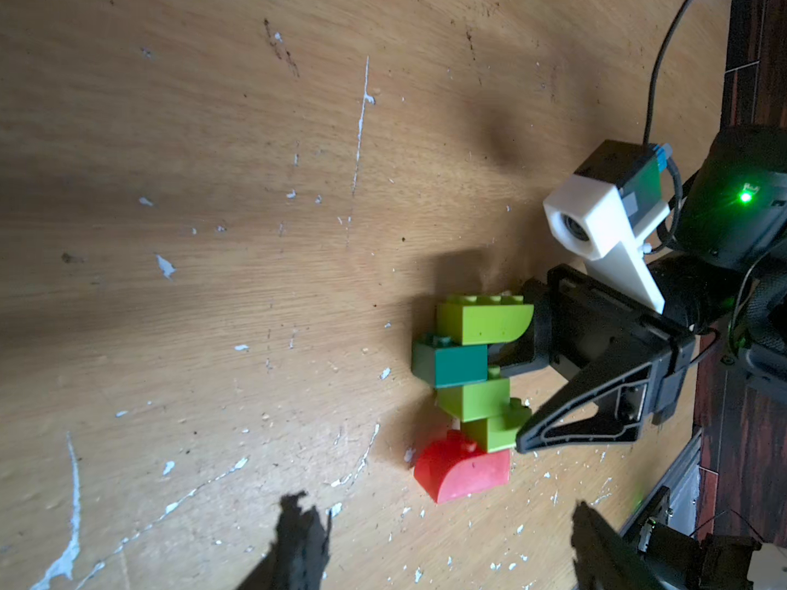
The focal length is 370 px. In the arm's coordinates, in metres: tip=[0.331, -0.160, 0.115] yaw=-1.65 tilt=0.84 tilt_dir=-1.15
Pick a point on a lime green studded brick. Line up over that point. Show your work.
Lime green studded brick: at (474, 319)
Going straight down, the gripper lands at: (282, 416)
Error right in the picture ≈ 0.095 m
Error up in the picture ≈ 0.038 m
Picture right, in the arm's axes = (cos(yaw), sin(yaw)) = (cos(-1.65), sin(-1.65)) = (-0.079, -0.997)
Picture up, in the arm's axes = (-sin(yaw), cos(yaw)) = (0.997, -0.079)
Move = error right * picture right + error up * picture up = 0.095 * (-0.079, -0.997) + 0.038 * (0.997, -0.079) = (0.030, -0.098) m
New position = tip + move = (0.331, -0.160) + (0.030, -0.098) = (0.361, -0.258) m
Length of the move = sqrt(0.030^2 + (-0.098)^2) = 0.102 m
Lined up before moving (within 0.02 m)? 0.102 >= 0.02, so no
